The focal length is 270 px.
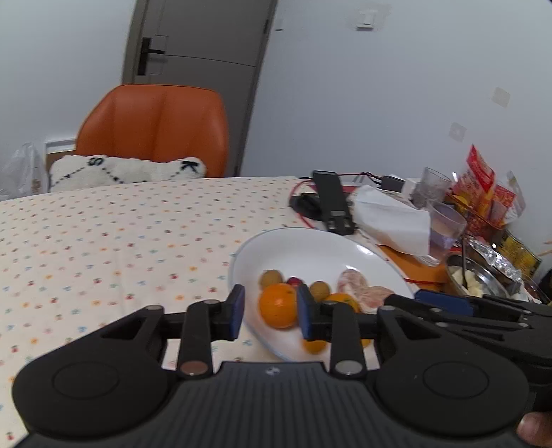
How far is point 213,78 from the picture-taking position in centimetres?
144.9

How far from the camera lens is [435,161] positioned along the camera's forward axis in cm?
74.9

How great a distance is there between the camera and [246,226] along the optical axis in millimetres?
383

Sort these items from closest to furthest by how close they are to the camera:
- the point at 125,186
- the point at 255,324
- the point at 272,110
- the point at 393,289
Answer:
the point at 255,324
the point at 393,289
the point at 125,186
the point at 272,110

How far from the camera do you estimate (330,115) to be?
1.128 metres

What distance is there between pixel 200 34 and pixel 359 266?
1.603 m

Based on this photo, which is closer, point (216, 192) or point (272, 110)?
point (216, 192)

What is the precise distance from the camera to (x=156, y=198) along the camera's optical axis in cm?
40.1

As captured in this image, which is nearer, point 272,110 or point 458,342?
point 458,342

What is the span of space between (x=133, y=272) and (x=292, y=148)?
4.108 feet

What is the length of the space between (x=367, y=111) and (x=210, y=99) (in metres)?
0.626

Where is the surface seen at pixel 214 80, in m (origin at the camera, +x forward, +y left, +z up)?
(1.463, 0.385, 0.911)

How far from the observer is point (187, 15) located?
44.19 inches

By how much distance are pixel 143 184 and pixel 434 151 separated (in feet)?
2.780

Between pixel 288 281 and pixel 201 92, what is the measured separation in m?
0.660

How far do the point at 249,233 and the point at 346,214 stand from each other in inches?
7.01

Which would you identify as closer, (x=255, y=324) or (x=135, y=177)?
(x=255, y=324)

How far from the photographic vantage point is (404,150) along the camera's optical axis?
0.846 m

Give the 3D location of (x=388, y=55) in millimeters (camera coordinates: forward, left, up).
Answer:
(806, -439, 662)

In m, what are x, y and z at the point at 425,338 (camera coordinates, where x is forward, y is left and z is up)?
(0.075, -0.052, -0.039)

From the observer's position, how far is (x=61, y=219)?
0.961ft

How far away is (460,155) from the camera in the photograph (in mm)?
666

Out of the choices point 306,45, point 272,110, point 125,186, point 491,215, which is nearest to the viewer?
point 125,186
